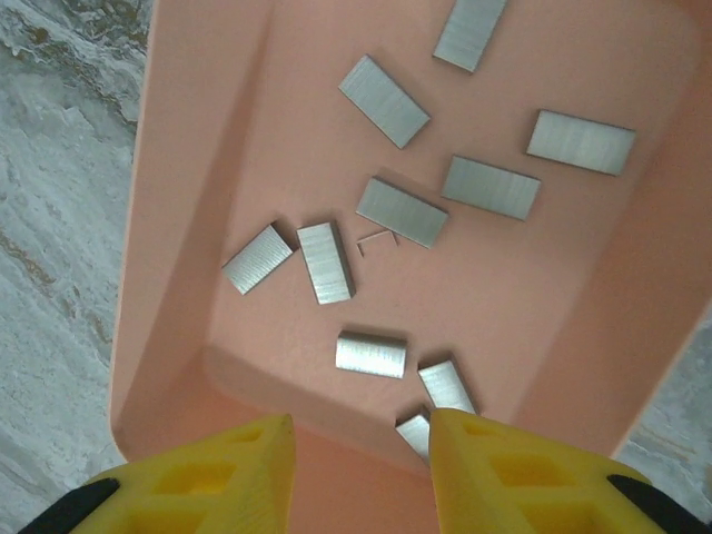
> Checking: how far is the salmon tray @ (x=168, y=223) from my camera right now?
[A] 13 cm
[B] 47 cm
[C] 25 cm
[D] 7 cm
[A]
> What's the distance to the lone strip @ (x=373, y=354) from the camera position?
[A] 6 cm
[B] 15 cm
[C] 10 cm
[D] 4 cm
[B]
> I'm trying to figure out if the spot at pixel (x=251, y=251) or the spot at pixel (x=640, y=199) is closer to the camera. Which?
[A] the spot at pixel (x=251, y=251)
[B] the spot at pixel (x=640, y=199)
[B]
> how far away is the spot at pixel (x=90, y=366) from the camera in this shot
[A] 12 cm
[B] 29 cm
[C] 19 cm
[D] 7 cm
[C]
